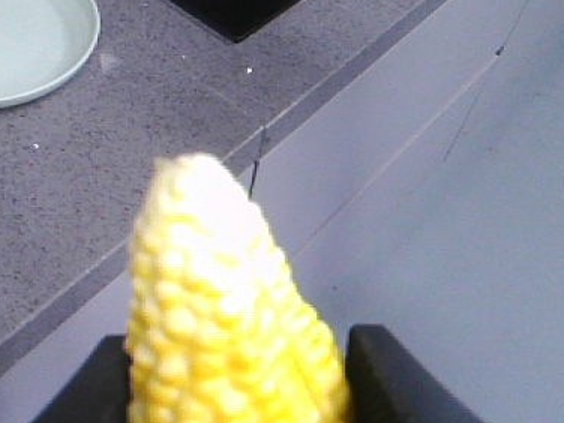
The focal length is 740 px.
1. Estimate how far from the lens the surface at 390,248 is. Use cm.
Approximately 167.8 cm
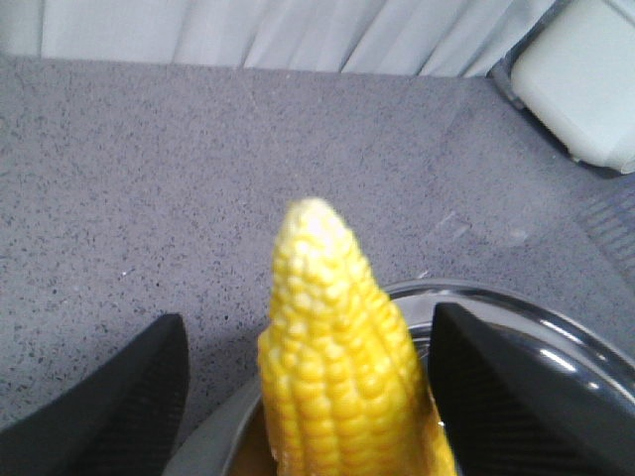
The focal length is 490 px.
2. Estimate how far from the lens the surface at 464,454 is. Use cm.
Approximately 10.0 cm
